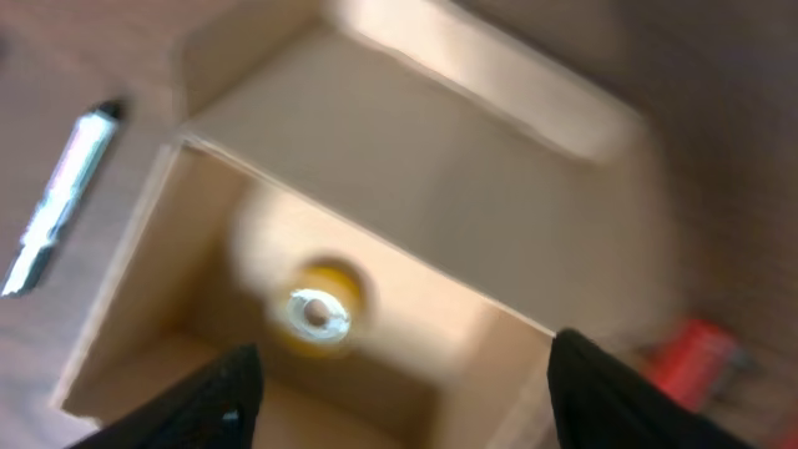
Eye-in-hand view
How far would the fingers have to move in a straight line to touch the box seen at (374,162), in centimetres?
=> 12.0 centimetres.
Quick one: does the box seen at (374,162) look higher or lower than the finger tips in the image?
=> Higher.
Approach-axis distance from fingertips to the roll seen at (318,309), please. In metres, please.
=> 0.150 metres.
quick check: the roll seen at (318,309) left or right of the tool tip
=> Left.
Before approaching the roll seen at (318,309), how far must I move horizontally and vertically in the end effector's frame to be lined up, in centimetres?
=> 5.2 centimetres to the left; 9.5 centimetres down.
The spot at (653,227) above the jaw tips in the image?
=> Yes.
